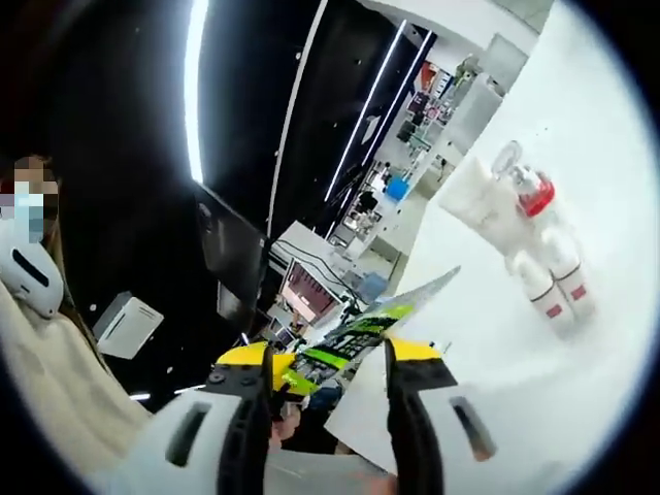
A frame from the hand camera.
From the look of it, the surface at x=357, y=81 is 3.18 m from the camera.
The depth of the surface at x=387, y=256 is 3.87 m.
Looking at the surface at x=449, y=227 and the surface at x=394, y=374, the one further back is the surface at x=449, y=227.
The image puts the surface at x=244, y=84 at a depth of 1.69 m.
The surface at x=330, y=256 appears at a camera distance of 4.28 m.
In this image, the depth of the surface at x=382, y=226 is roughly 3.06 m.
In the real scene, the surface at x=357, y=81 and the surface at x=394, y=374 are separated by 4.44 m, point to point.
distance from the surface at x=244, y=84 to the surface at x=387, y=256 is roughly 3.50 m
